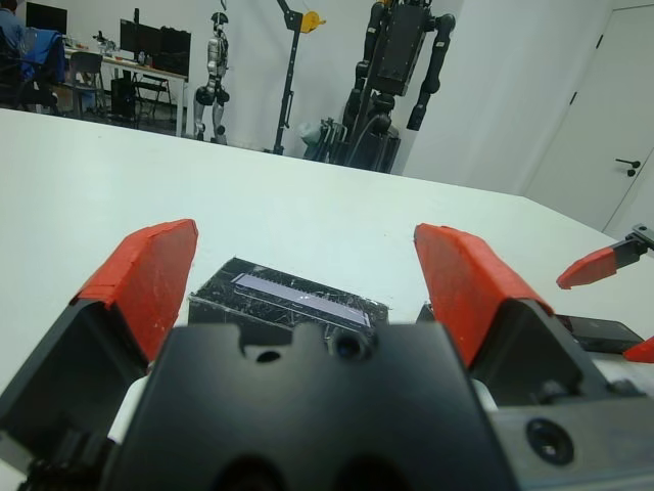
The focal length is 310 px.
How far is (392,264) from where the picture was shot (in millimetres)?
304

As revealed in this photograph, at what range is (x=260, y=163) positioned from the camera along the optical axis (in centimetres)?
52.5

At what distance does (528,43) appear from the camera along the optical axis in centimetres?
174.7

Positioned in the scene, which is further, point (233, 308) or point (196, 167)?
point (196, 167)

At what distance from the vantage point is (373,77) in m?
1.143

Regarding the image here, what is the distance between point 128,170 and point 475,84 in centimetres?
214.5

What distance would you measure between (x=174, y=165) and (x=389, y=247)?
0.305 metres

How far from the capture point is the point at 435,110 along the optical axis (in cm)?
192.5

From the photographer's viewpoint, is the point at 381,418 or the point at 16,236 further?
the point at 16,236

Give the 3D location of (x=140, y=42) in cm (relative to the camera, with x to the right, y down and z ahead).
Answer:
(-133.9, -171.6, 241.6)

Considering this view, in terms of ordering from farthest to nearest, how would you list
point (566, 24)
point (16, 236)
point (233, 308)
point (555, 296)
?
point (566, 24) → point (555, 296) → point (16, 236) → point (233, 308)

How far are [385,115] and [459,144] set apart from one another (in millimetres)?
1070

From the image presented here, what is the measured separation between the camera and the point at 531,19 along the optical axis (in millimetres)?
1697

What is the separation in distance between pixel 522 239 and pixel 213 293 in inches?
18.70

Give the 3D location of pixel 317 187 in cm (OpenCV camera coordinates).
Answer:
(1.3, -10.8, 47.1)

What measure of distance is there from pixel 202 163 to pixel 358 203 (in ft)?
0.776

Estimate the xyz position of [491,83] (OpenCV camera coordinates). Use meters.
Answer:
(1.101, -1.056, 1.844)

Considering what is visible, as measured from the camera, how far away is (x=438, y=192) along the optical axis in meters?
0.614

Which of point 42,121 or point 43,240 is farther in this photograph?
point 42,121

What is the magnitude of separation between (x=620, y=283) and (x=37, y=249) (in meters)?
0.624

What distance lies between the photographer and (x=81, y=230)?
23.9cm

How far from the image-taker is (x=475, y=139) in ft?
6.505

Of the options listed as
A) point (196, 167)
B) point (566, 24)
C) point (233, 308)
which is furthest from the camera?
point (566, 24)
